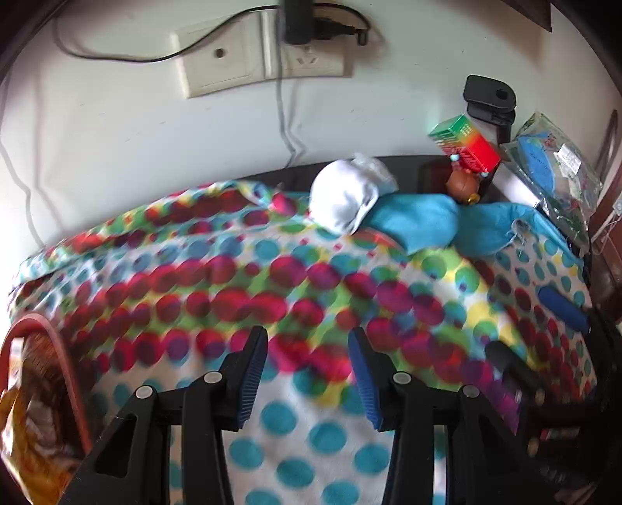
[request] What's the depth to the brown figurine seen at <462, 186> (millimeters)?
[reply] 225 millimeters
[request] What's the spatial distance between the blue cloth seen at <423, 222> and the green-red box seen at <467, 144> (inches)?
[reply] 5.0 inches
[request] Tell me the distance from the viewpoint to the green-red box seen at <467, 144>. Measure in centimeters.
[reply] 20.2 centimeters
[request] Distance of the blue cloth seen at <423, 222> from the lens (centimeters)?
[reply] 20.0 centimeters
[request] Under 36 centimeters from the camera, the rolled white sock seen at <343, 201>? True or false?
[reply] true
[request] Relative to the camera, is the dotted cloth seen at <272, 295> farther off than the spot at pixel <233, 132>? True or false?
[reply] false
